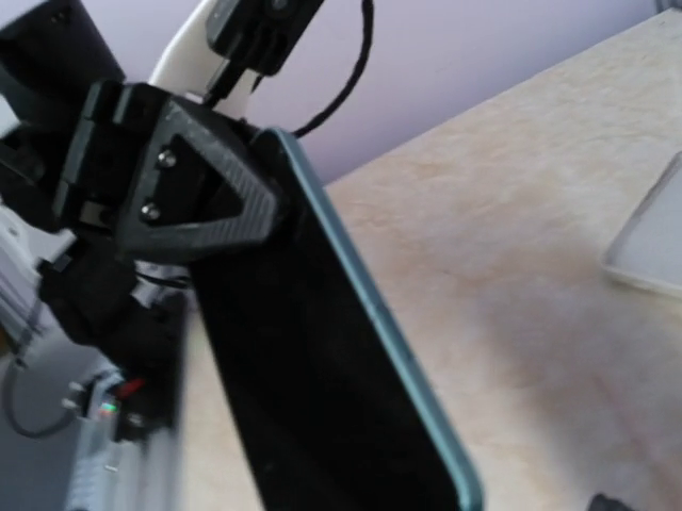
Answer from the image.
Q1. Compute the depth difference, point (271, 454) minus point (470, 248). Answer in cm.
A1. approx. -29.6 cm

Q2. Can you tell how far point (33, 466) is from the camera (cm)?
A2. approx. 49.3 cm

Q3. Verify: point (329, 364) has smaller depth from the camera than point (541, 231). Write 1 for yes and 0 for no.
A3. 1

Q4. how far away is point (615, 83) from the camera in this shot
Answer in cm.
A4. approx. 53.4 cm

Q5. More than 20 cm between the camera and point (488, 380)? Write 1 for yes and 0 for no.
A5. 1

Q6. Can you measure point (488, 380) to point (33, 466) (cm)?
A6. approx. 45.7 cm

